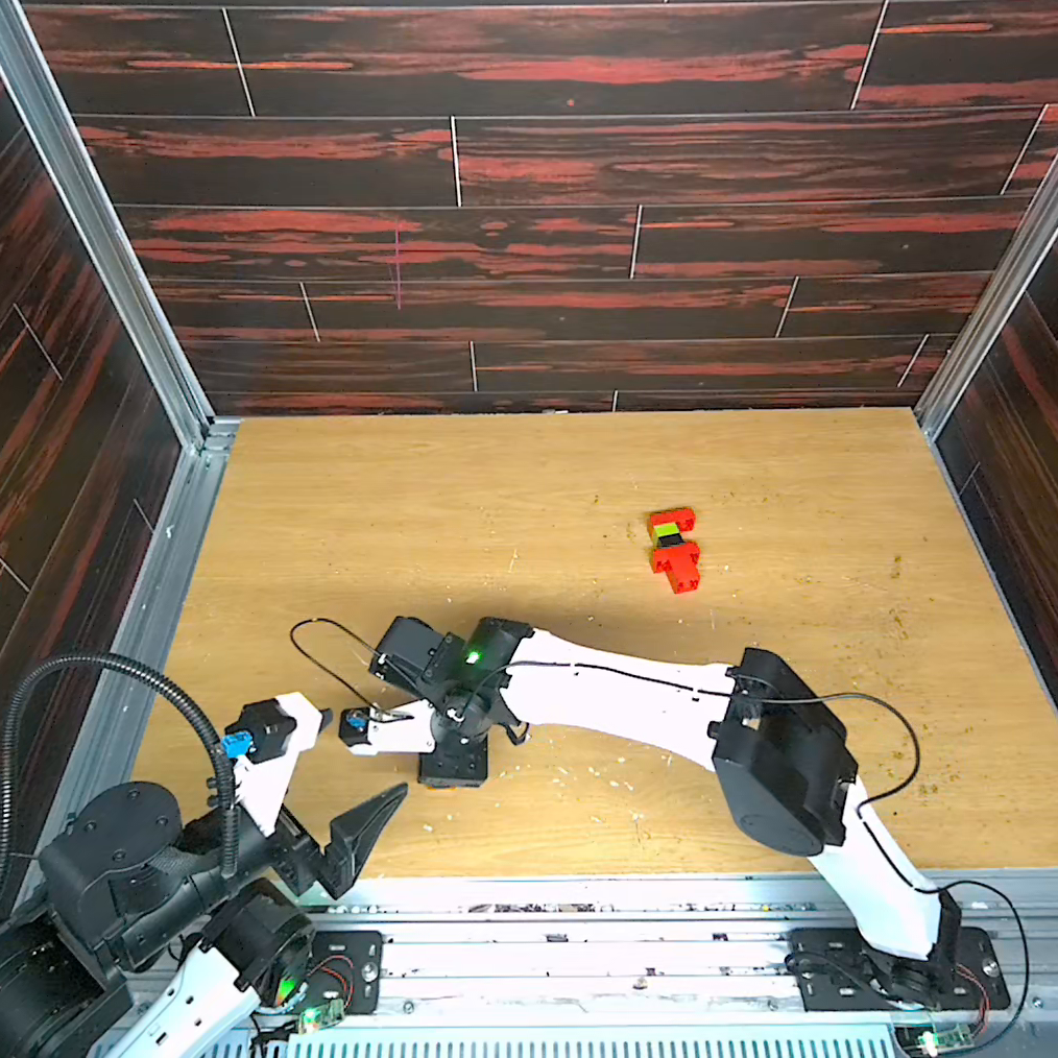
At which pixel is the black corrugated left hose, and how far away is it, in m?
(157, 687), 0.477 m
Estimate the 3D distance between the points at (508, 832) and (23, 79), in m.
0.97
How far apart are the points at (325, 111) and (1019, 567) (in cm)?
105.8
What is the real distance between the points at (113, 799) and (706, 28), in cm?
86.5
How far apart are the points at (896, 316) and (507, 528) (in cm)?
63.8
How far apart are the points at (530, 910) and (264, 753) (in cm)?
44.8
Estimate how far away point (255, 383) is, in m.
1.22
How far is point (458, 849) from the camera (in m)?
0.83
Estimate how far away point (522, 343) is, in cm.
113.0
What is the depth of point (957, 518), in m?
1.13
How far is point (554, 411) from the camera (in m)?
1.25
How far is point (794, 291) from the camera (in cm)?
106.4
